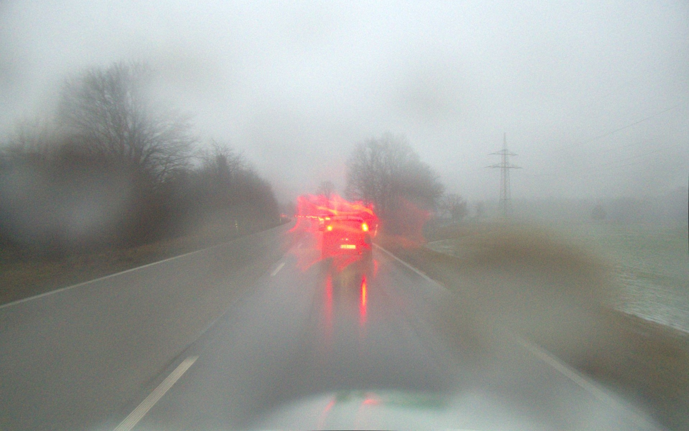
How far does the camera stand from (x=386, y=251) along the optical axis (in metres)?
18.0

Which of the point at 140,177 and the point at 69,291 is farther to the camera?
the point at 140,177

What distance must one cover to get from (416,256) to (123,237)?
15078 mm

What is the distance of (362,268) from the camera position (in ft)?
59.6

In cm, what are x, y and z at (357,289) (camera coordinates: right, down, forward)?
(22, 229, 1809)

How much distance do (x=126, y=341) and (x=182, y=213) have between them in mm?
33329

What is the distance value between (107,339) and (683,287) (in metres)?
36.7

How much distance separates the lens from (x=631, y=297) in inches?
1235

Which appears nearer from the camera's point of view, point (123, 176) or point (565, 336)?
point (565, 336)

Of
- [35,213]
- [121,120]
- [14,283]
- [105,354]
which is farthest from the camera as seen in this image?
[121,120]

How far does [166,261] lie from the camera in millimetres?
18519

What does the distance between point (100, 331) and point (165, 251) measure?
48.7 feet

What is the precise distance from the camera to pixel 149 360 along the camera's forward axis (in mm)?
6248

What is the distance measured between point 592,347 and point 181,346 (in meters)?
4.71

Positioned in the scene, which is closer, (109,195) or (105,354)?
(105,354)

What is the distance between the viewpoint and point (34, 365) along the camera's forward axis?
581 centimetres

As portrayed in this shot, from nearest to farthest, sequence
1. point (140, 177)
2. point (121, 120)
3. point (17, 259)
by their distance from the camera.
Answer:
point (17, 259) → point (140, 177) → point (121, 120)

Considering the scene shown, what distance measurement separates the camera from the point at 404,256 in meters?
21.1

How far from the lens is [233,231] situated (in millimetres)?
39538

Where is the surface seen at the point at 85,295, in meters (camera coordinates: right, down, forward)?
(-4.89, 1.46, 10.72)

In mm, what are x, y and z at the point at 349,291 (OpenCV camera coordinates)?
(-15, 2353, 18084)

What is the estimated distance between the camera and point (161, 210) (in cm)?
3518

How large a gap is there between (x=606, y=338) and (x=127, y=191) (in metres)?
28.9
